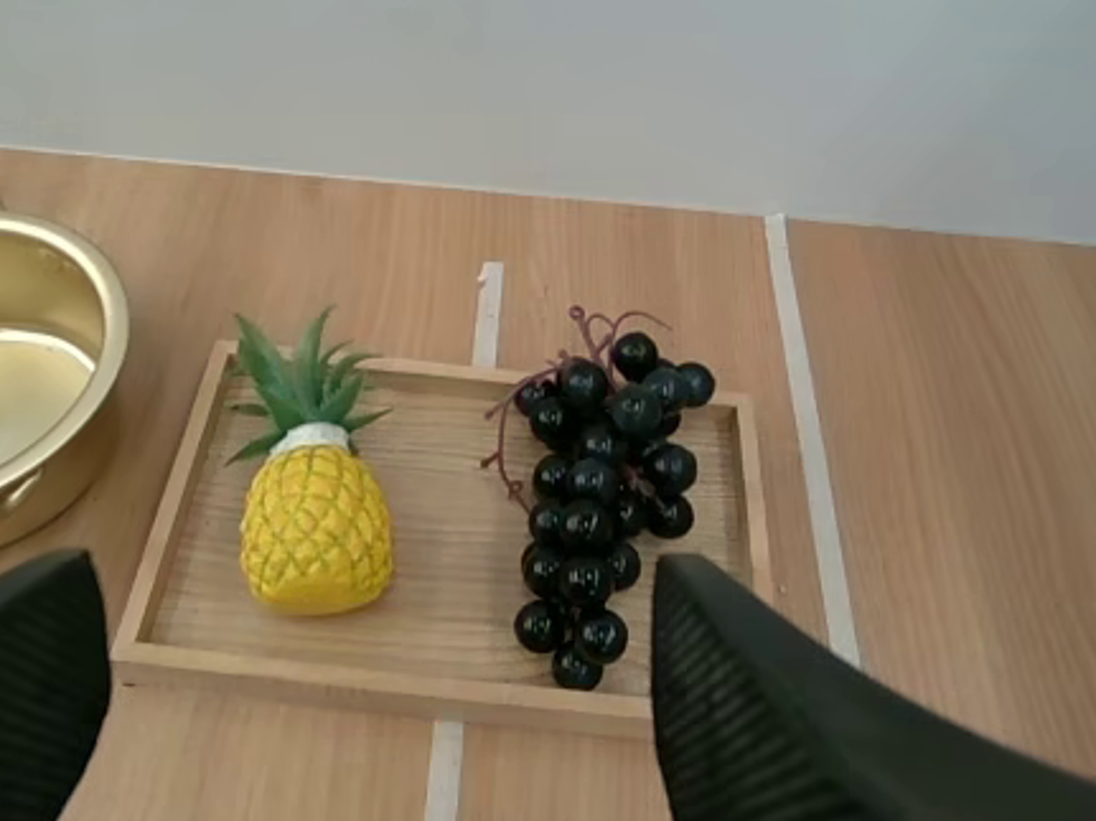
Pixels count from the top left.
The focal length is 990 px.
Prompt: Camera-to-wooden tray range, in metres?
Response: 0.406 meters

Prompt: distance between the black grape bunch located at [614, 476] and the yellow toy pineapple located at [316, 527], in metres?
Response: 0.123 meters

